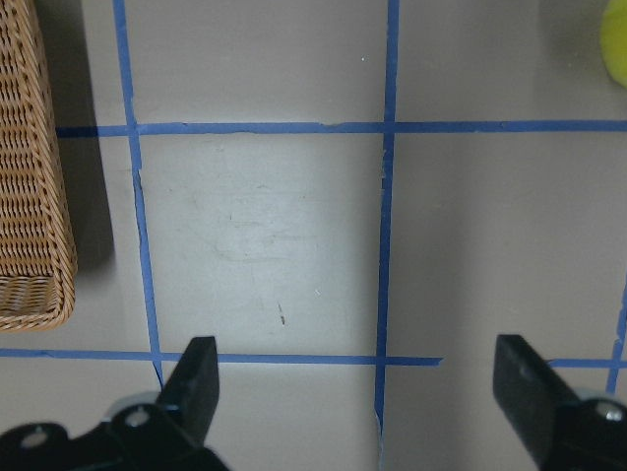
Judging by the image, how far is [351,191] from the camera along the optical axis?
0.436m

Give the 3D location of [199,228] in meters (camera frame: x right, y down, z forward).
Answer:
(-0.112, -0.007, 0.456)

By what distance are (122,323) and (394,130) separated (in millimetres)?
341

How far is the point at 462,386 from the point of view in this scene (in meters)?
0.483

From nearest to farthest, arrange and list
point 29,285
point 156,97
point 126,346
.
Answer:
point 156,97
point 29,285
point 126,346

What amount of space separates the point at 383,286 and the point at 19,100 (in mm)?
378

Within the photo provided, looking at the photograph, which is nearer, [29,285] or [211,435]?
[29,285]

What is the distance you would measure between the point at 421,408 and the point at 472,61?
13.82 inches

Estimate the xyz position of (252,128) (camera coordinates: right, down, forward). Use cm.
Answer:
(-5.6, -9.9, 42.7)

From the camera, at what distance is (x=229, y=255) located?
0.461m

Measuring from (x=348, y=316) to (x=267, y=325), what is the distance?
85 mm

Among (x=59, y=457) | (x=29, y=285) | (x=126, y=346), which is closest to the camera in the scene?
(x=59, y=457)

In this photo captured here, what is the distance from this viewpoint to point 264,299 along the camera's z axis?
1.548 feet

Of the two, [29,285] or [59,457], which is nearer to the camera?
[59,457]

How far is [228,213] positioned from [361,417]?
10.33 inches

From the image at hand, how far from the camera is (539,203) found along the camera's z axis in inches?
16.81

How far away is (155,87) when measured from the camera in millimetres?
423

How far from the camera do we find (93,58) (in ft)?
1.379

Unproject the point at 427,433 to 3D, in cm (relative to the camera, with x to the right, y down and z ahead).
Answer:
(12.5, 21.6, 50.1)

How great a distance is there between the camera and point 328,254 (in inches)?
17.89

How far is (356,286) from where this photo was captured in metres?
0.461

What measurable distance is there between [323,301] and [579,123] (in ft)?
0.946
